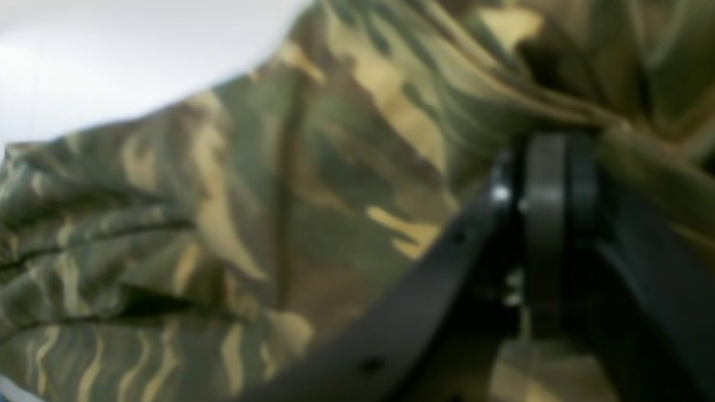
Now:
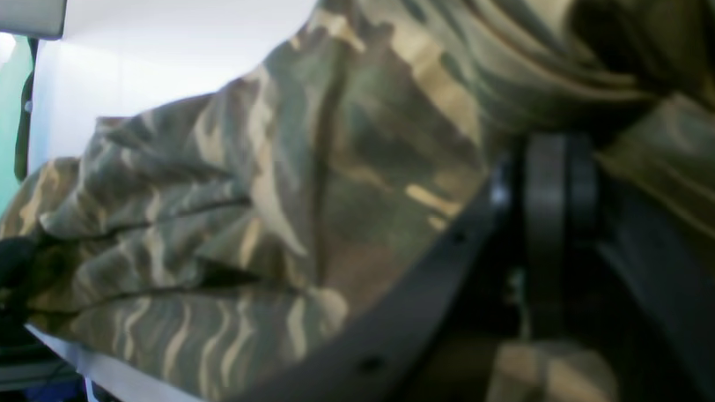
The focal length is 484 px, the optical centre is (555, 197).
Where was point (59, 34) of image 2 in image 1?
out of view
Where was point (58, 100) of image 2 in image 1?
out of view
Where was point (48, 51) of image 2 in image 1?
out of view
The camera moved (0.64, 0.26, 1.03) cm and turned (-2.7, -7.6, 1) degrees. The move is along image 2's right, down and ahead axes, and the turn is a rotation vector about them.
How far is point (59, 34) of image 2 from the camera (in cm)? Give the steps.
In image 1: out of view, so can't triangulate
Depth by eye ≈ 53.9 cm
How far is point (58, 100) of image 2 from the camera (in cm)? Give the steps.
In image 1: out of view, so can't triangulate
Depth by eye ≈ 52.4 cm
